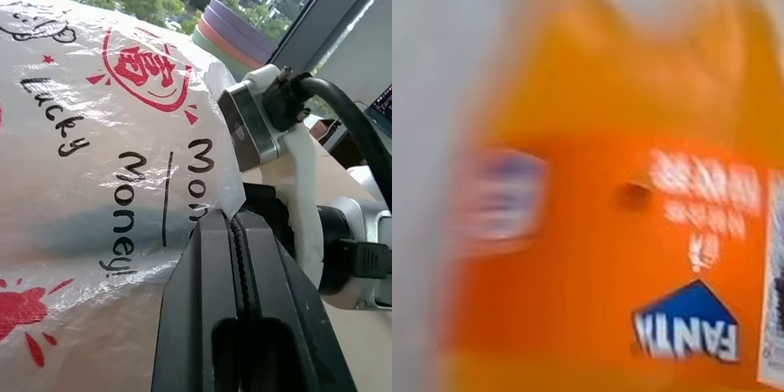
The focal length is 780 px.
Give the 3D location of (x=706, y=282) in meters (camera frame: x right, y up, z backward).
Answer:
(0.016, -0.012, -0.114)

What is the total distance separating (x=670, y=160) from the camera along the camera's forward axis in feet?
0.389

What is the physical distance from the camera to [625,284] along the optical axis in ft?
0.372

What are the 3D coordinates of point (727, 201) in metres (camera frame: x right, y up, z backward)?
(0.020, -0.001, -0.118)

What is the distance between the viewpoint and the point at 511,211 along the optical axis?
0.402 ft

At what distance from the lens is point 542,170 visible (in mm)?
123

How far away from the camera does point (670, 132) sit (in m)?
0.122

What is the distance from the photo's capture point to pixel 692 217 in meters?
0.116

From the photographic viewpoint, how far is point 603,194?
11.8 centimetres

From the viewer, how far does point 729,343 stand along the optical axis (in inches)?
4.58

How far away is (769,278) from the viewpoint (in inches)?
4.74
